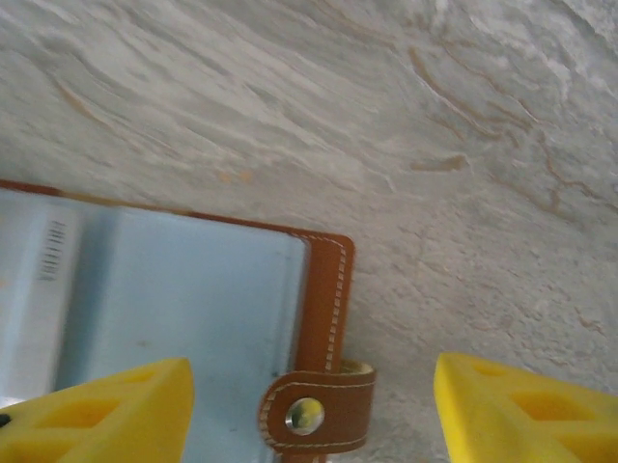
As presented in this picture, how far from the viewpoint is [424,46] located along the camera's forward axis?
156mm

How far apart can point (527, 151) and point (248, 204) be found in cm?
11.8

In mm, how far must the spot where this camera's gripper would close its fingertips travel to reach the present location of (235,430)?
44

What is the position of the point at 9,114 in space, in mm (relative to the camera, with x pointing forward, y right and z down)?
(128, -103, -40)

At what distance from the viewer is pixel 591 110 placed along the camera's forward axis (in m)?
0.165

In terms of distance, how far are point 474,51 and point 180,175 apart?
0.132m

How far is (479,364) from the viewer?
84 mm

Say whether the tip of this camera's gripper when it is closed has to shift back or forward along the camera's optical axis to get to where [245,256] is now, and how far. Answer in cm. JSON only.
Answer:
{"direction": "forward", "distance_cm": 3.3}

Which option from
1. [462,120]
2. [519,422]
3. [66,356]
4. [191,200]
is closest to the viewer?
[519,422]

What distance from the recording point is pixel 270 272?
0.416 ft

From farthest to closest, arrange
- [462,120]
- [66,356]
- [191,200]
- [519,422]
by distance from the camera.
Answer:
1. [462,120]
2. [191,200]
3. [66,356]
4. [519,422]

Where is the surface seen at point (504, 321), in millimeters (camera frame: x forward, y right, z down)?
(148, 77, 36)

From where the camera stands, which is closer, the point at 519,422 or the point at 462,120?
the point at 519,422

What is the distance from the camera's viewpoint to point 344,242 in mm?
139

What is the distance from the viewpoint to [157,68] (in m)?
0.138

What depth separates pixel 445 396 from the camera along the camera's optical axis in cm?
8.9

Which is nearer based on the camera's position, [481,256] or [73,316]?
[73,316]

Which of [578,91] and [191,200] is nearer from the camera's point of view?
[191,200]

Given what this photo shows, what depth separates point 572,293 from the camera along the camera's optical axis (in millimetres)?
154

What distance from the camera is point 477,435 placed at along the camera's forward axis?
7.3cm

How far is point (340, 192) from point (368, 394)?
7.1 cm

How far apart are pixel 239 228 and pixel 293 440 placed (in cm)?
6.6

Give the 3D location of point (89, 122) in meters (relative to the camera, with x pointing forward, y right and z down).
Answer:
(0.132, -0.078, -0.038)

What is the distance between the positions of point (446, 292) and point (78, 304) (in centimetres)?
12.8

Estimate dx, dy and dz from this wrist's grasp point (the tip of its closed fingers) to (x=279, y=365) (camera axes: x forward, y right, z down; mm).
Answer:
(30, -11, 8)

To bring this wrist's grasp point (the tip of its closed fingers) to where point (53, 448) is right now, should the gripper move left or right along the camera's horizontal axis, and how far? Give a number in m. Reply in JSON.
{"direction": "left", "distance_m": 0.042}

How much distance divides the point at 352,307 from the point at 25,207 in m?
0.112
